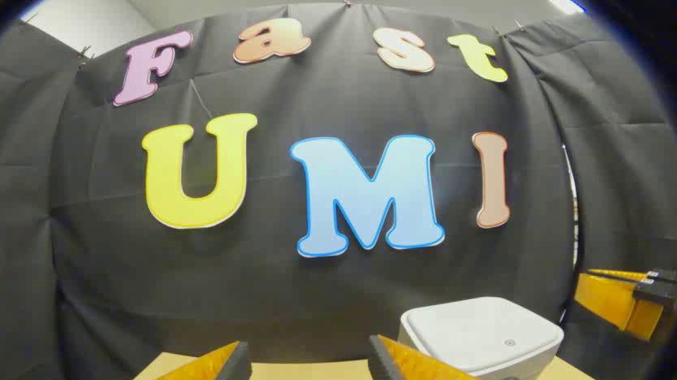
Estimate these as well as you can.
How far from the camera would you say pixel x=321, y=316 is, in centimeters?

53.7 centimeters.

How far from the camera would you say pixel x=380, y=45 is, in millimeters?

634 millimeters.

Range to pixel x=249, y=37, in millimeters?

609 millimeters.

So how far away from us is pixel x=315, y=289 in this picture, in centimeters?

54.8 centimeters.

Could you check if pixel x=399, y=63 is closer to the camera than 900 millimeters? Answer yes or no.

Yes.

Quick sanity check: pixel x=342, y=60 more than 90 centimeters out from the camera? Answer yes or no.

No.

